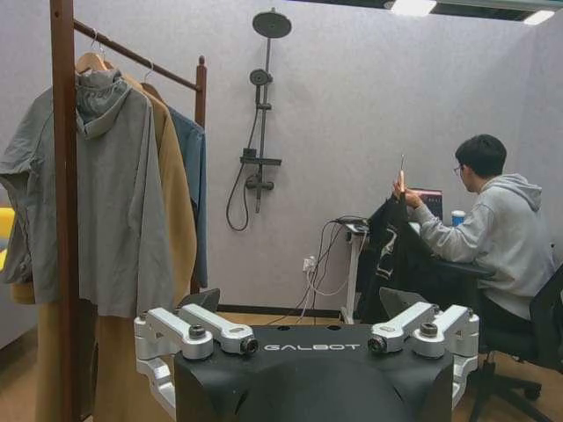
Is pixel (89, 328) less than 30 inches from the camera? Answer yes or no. No
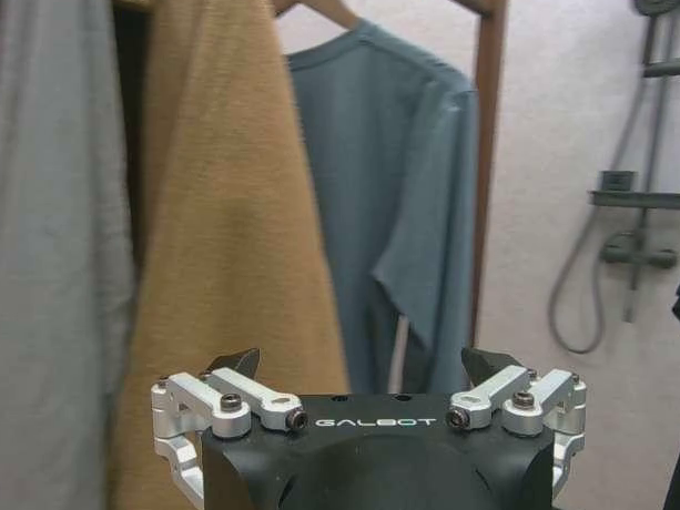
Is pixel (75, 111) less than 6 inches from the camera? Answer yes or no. No
